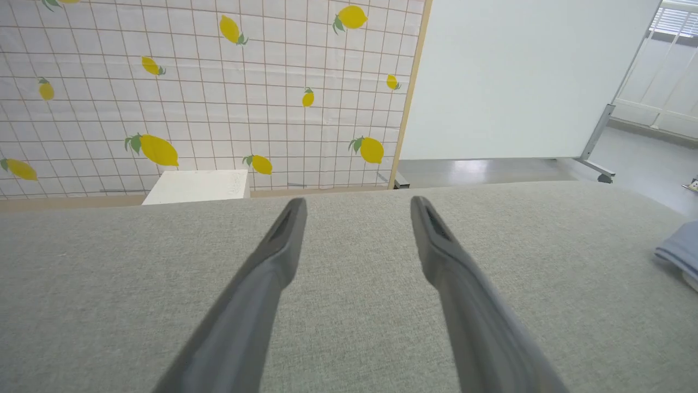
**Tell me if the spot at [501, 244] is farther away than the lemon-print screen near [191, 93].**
No.

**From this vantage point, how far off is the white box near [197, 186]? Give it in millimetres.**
686

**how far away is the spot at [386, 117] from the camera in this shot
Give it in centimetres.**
79.3

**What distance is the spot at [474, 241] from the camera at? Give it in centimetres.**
25.7

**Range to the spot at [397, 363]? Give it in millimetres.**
152

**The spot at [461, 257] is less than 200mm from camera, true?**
Yes.

